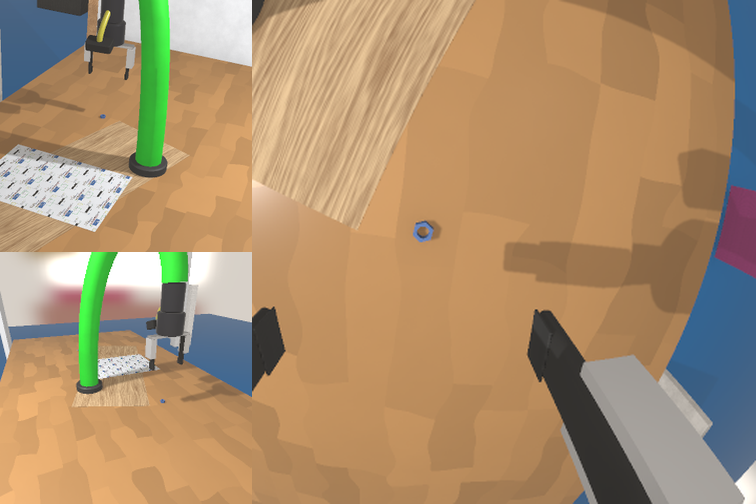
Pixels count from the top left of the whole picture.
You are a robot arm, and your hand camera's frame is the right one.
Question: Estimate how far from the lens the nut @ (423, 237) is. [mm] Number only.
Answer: 211

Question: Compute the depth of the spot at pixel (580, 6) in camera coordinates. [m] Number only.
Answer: 0.186

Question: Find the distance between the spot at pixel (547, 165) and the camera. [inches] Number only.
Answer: 8.6

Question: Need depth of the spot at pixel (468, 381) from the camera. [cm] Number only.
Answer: 26.3

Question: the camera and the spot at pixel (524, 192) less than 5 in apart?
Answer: No.

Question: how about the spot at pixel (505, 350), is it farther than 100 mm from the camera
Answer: Yes.

